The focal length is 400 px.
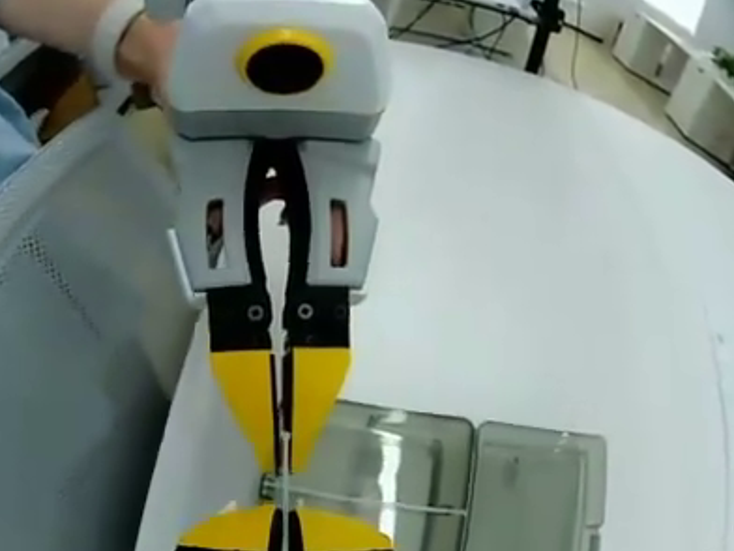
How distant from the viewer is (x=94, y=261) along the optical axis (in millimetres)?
223

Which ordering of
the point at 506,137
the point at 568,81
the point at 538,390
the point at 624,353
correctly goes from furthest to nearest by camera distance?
the point at 568,81, the point at 506,137, the point at 624,353, the point at 538,390

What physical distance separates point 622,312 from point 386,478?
0.948 ft

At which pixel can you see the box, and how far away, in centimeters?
(491,493), 20.9 centimeters

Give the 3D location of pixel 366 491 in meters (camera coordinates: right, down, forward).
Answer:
(0.004, 0.136, 0.226)

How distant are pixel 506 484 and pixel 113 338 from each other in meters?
0.287

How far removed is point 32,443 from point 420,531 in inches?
10.31

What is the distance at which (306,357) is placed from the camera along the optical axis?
13.1cm

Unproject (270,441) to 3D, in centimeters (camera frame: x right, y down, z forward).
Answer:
(-3.2, 5.6, 12.3)

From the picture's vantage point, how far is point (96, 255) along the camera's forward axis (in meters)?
0.224

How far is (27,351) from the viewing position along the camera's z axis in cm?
17.4

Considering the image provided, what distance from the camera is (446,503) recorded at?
0.705ft

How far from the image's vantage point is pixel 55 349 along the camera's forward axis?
0.194 metres

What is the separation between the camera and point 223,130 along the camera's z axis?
131 millimetres

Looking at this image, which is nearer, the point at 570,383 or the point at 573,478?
the point at 573,478

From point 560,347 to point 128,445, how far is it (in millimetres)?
359

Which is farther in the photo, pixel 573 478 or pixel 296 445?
pixel 573 478

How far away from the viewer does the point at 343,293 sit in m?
0.140
